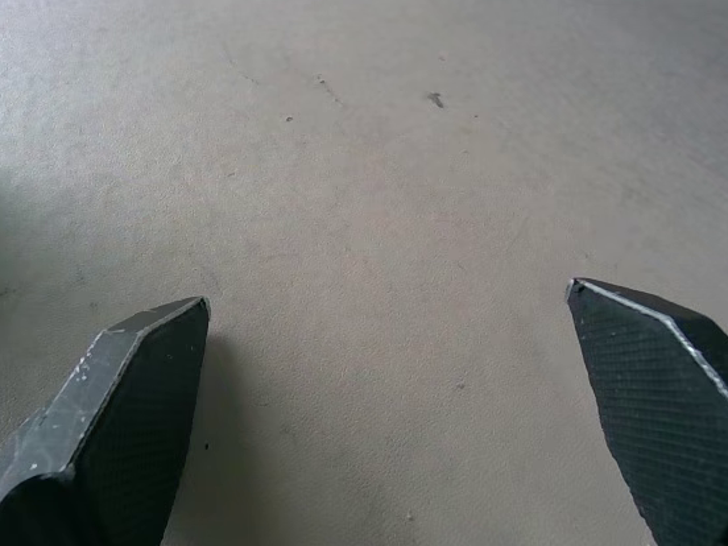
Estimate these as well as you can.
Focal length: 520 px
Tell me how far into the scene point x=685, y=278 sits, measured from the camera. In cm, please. 13.7 centimetres
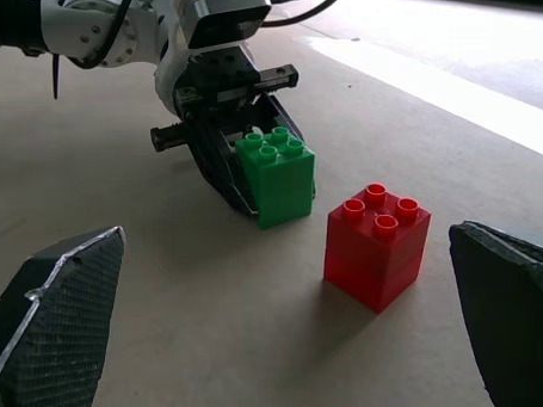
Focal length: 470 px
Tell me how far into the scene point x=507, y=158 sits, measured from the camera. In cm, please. 30.0 centimetres
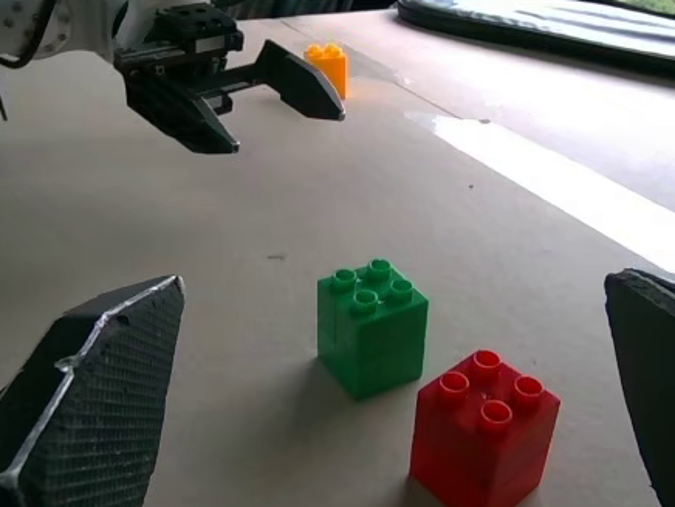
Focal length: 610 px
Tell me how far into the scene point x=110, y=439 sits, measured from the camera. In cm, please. 7.5 centimetres
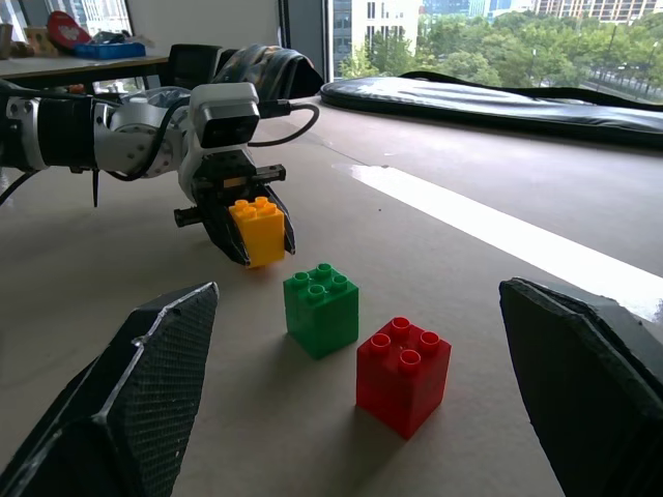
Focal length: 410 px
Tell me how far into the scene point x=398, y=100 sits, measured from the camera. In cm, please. 72.5 centimetres
